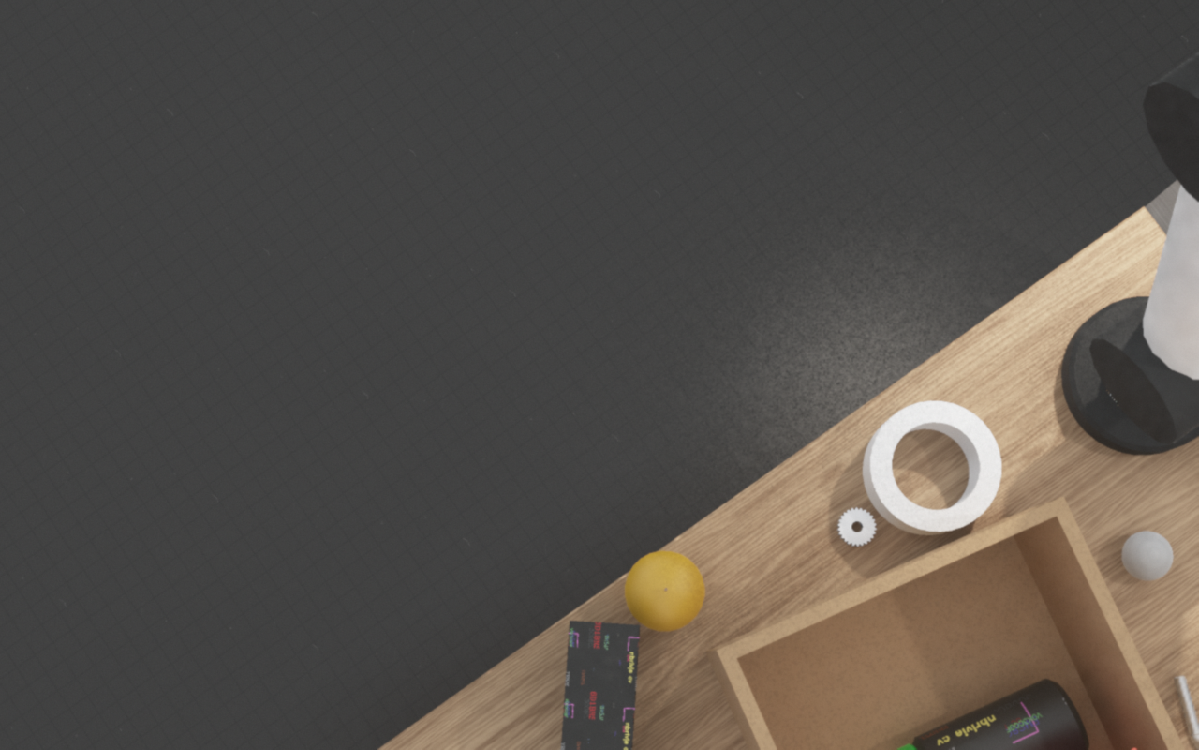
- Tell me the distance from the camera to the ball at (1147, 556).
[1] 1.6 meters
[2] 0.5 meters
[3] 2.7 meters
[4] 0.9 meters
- [1]
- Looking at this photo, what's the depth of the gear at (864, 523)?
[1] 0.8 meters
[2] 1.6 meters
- [2]
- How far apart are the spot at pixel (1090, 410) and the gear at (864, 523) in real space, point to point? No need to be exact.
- 0.2 meters
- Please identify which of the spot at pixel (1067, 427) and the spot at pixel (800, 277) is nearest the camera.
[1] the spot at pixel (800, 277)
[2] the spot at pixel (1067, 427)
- [2]
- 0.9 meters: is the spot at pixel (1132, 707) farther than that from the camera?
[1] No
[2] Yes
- [2]
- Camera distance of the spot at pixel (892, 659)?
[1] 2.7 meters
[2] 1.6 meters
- [2]
